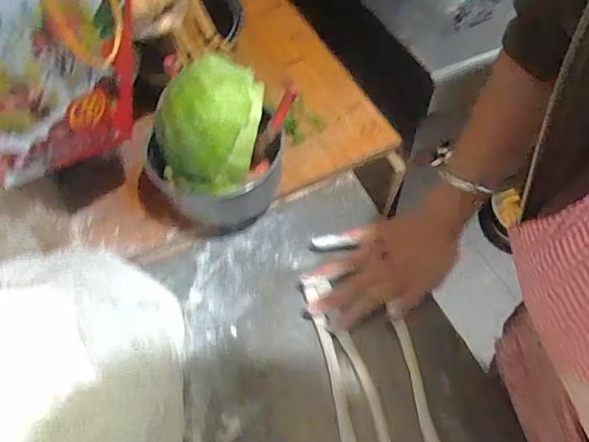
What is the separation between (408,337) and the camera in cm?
50.4

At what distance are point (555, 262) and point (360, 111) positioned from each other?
46.7 cm

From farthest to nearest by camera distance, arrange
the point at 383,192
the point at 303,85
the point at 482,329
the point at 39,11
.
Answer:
the point at 482,329 > the point at 383,192 > the point at 303,85 > the point at 39,11

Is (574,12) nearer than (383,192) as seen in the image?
Yes

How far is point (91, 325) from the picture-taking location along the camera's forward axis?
0.501 meters

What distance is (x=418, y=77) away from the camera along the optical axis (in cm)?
74.5

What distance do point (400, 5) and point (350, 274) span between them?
65.5 centimetres

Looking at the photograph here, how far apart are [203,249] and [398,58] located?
0.451 metres

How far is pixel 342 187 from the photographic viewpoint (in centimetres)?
61.6

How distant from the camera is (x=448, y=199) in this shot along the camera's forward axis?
1.638 ft

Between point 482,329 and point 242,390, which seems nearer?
point 242,390

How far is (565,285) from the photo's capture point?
229mm

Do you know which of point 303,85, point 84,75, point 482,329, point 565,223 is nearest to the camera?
point 565,223

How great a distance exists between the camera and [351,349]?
500 mm

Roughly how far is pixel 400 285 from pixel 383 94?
0.379 m

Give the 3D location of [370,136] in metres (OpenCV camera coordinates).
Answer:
(0.107, -0.118, 0.637)

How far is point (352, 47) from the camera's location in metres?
0.748

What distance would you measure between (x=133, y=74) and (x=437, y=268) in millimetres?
417

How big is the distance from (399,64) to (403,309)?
1.409 ft

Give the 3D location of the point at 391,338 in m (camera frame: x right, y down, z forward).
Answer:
(0.107, 0.131, 0.506)

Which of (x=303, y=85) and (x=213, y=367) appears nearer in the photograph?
(x=213, y=367)

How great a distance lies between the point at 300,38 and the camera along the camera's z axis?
748 mm

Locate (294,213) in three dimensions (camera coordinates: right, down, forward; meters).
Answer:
(0.000, -0.010, 0.597)
